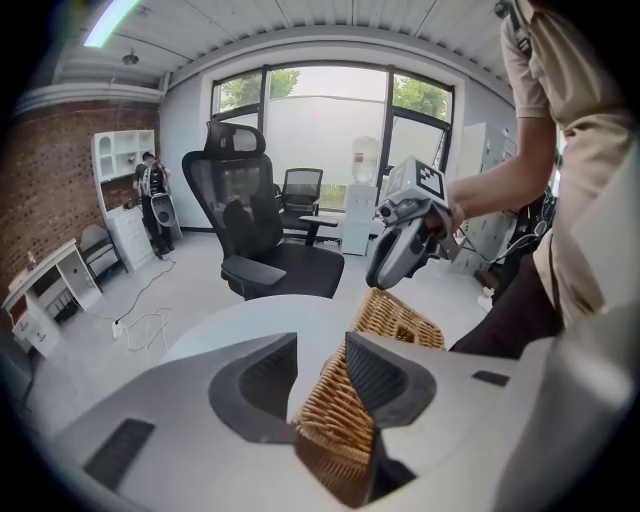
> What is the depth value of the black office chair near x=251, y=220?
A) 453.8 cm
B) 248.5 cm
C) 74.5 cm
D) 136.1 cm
C
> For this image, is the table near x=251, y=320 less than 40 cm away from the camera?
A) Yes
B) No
A
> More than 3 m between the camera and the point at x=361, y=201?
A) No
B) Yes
A
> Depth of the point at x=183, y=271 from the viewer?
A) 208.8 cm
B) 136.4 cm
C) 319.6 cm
B
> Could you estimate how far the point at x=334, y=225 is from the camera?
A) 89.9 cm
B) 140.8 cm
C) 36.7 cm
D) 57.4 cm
A
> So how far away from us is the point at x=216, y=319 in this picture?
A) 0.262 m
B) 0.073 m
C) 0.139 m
A
